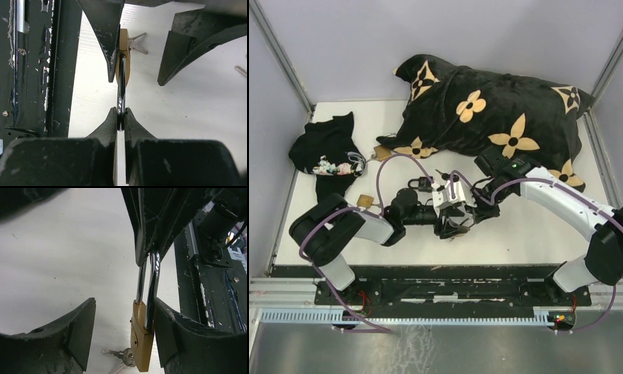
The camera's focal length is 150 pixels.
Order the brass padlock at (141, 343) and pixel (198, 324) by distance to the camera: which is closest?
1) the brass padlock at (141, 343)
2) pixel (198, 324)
2
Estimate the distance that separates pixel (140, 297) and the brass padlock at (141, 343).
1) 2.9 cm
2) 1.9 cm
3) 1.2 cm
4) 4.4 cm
4
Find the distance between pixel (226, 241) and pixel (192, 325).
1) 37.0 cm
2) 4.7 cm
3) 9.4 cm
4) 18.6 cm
1
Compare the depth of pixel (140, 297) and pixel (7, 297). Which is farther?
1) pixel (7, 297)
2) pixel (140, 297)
1
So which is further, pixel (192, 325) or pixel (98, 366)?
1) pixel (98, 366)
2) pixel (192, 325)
1
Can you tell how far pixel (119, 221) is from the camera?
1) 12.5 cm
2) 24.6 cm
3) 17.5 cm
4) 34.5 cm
4
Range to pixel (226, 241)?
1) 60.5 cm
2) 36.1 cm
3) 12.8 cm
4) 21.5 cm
2
